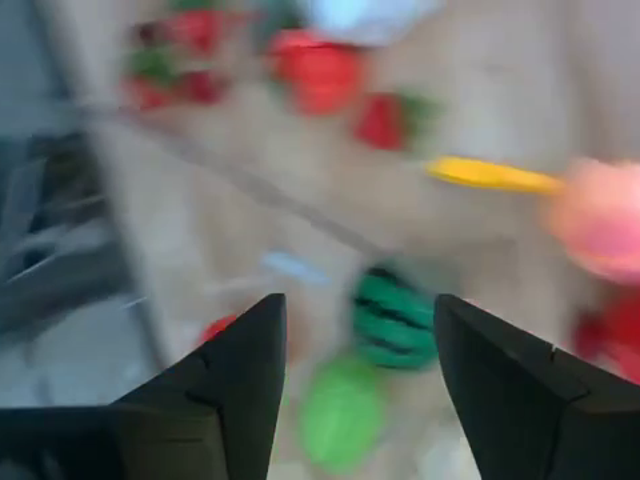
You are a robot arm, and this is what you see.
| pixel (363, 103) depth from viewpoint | 25.4 cm |
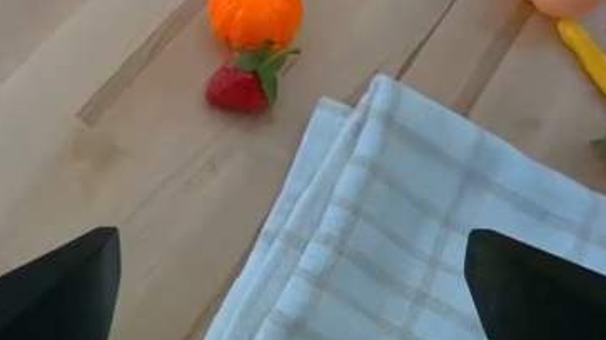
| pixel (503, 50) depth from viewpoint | 34.5 cm |
